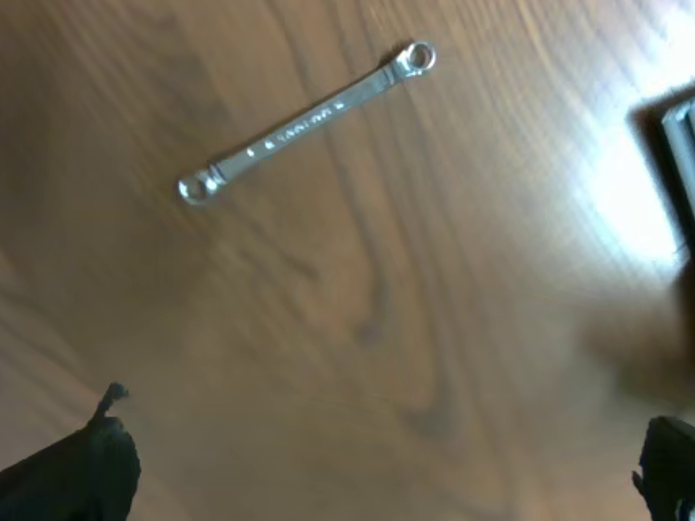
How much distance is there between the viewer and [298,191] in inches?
12.45

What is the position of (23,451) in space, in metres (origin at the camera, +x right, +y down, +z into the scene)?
(-0.236, 0.140, 0.399)

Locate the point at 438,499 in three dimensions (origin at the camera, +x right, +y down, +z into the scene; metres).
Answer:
(0.064, 0.167, 0.362)

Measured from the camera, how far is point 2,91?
32.5 cm

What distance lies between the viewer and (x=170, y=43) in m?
0.303

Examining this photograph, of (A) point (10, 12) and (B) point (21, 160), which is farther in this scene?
(B) point (21, 160)

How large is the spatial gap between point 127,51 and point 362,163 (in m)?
0.146

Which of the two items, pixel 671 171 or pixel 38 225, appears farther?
pixel 38 225

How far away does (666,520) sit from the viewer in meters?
0.084

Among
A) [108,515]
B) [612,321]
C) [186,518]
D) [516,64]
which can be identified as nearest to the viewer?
[108,515]

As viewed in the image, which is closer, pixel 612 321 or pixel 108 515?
pixel 108 515

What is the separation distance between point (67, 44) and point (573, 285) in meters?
0.325

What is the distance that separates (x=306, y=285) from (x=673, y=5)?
25.3 centimetres

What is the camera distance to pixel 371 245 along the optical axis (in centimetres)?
31.9

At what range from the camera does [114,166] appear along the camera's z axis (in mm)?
328

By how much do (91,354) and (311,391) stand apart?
0.151 meters

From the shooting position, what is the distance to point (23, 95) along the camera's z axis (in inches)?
12.75

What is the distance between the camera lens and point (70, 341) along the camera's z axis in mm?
367

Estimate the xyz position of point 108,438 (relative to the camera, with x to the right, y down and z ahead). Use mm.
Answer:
(-39, 29, 88)

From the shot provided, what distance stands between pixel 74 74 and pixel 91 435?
0.292m

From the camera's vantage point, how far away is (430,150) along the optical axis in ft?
0.980

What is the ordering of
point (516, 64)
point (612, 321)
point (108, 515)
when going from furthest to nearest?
point (612, 321)
point (516, 64)
point (108, 515)

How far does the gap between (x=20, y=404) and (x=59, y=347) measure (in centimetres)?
5.9
